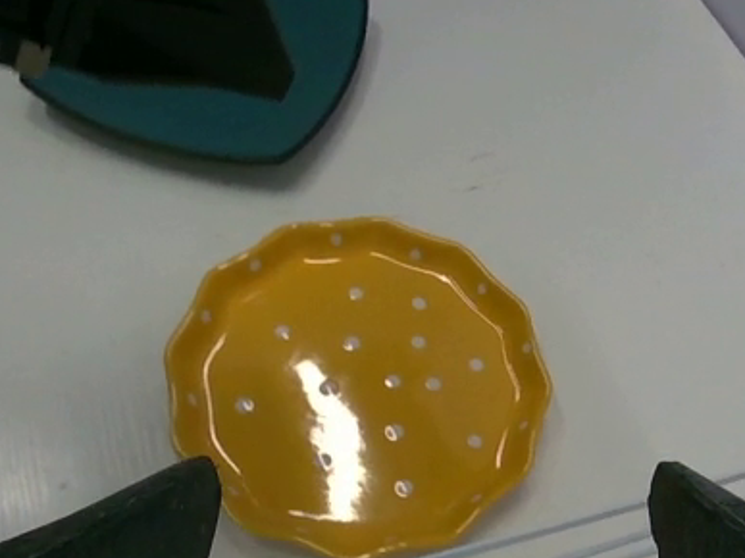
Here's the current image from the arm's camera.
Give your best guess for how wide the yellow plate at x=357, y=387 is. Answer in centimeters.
Approximately 19.0 cm.
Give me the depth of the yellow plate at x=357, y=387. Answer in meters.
Somewhere near 0.398 m.
